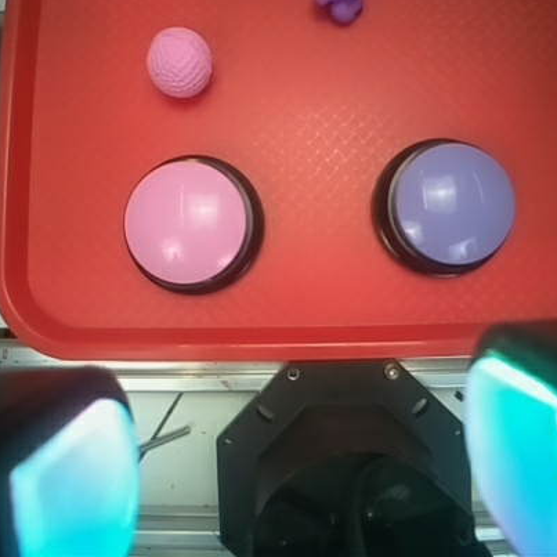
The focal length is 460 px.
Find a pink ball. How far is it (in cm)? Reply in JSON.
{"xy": [178, 62], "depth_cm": 27.5}
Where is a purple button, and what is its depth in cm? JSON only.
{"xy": [451, 206], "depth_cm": 26.5}
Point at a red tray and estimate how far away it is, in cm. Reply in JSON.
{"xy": [301, 329], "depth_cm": 28.6}
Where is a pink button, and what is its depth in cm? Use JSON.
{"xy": [191, 227], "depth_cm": 26.3}
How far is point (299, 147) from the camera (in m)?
0.296
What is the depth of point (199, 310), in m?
0.288
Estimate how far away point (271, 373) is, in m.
0.297
